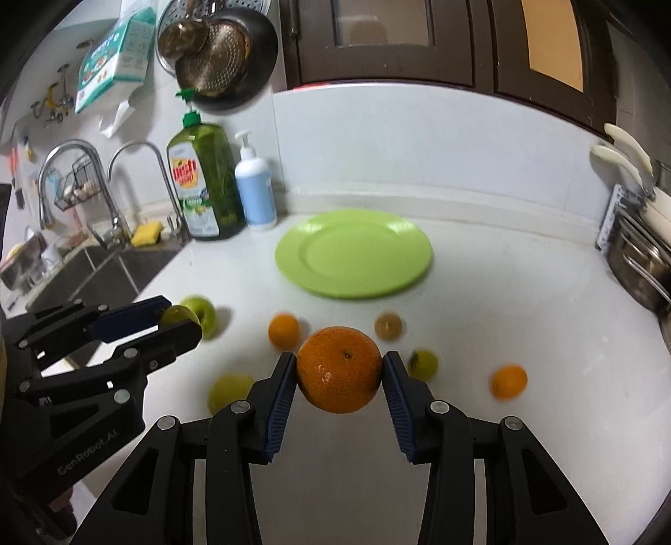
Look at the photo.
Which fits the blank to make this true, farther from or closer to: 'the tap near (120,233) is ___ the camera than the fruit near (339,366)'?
farther from
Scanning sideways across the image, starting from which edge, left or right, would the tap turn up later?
right
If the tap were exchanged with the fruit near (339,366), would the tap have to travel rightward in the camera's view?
yes
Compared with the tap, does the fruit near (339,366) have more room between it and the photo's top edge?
yes
